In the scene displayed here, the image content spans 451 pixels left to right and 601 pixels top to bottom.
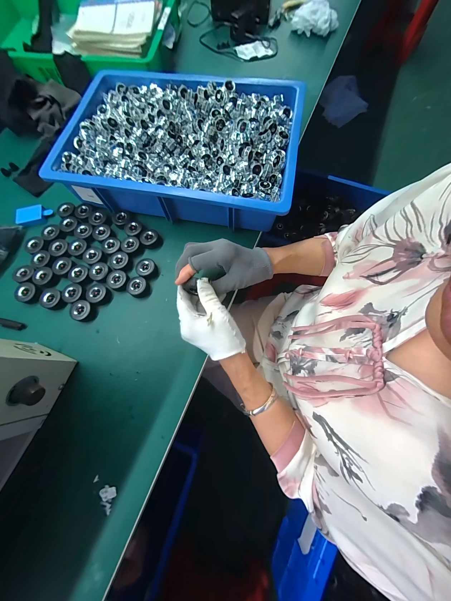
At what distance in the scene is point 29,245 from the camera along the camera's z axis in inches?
16.40

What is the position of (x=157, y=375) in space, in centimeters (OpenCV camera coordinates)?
(-11.6, 12.8, 36.0)

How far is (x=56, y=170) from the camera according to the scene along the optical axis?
391 mm

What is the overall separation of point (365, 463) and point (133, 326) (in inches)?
14.49

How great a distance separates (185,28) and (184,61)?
4.28 inches

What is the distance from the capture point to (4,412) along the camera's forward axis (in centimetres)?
26.6

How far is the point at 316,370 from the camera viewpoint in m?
0.292

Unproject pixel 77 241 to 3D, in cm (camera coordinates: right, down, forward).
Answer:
(-29.4, -11.7, 41.9)

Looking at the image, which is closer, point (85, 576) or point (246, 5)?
point (85, 576)

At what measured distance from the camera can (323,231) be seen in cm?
70.5

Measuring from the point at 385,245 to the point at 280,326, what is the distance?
0.253 metres

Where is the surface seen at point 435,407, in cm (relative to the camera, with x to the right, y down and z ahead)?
(16.6, 8.5, 16.8)

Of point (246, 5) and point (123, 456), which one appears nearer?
point (123, 456)

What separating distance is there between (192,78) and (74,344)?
571mm

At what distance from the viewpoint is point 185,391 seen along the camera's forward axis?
0.350m

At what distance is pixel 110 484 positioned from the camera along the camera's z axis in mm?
310

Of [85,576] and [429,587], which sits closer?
[429,587]

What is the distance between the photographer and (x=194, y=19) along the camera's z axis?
2.109 ft

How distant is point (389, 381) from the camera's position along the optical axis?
200 mm

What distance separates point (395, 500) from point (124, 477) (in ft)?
1.105

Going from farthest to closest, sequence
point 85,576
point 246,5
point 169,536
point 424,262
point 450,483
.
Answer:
point 169,536
point 246,5
point 85,576
point 424,262
point 450,483

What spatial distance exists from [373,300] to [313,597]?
0.842 m

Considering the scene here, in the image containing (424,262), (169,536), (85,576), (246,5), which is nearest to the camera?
(424,262)
